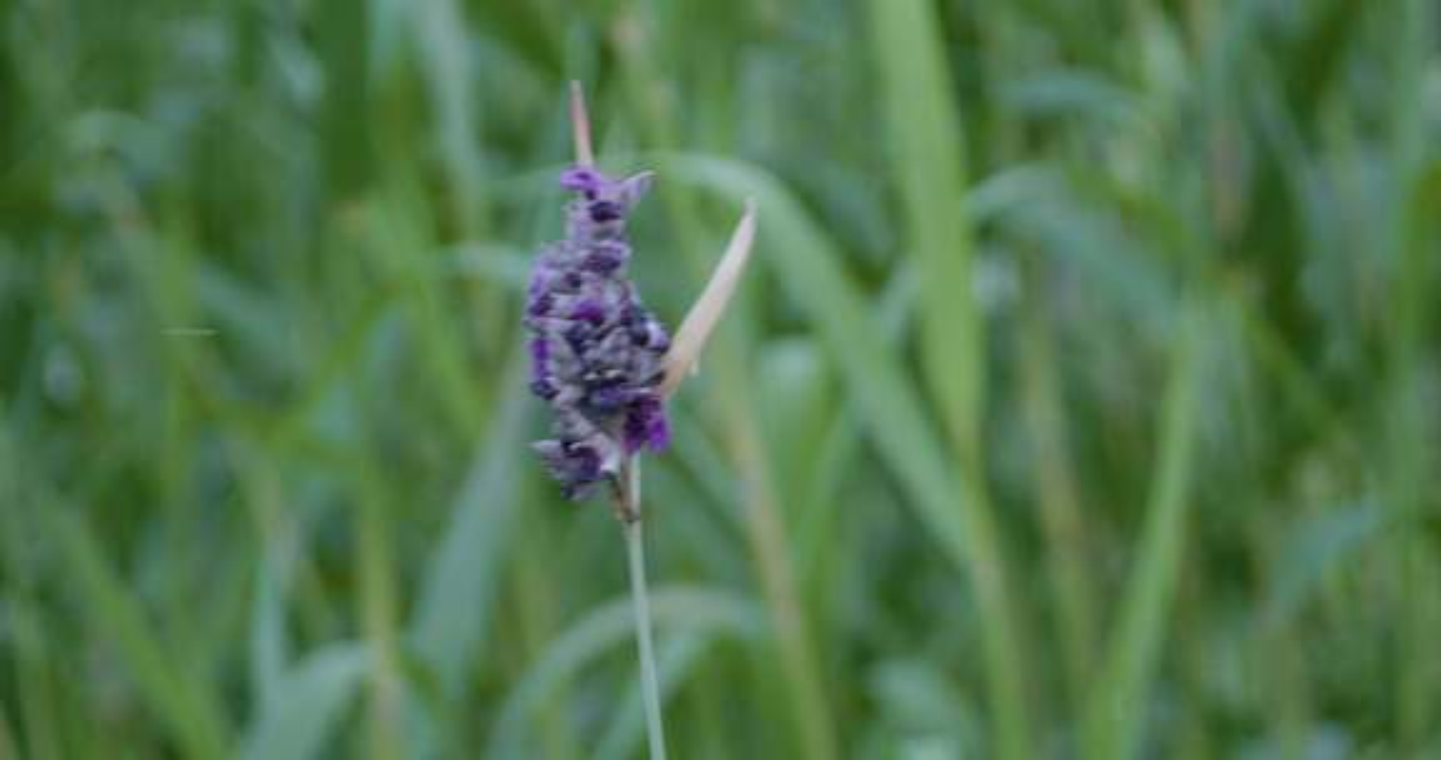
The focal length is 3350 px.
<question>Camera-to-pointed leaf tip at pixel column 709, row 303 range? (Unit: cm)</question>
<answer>81.3 centimeters</answer>
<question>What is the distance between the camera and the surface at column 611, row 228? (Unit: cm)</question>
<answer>79.7 centimeters</answer>
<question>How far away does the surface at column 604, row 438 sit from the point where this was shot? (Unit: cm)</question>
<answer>79.7 centimeters</answer>
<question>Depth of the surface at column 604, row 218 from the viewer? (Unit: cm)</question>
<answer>79.6 centimeters</answer>
